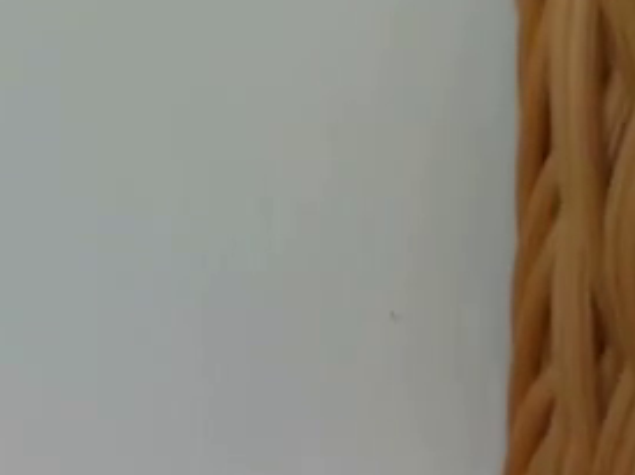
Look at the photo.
**What's the distance from my viewpoint to point (151, 448)? [inches]**
6.4

**Estimate how far from the lens point (232, 188) is. [inches]**
6.4

**For this image, determine the depth of point (110, 246). [inches]**
6.2

**Point (348, 170) to point (110, 246), how far? [inches]**
1.2

**camera to point (466, 439) distance pls
[inches]**
6.9

**Could you tell me how far apart point (466, 439) and point (181, 110) really are? [inches]**
2.1

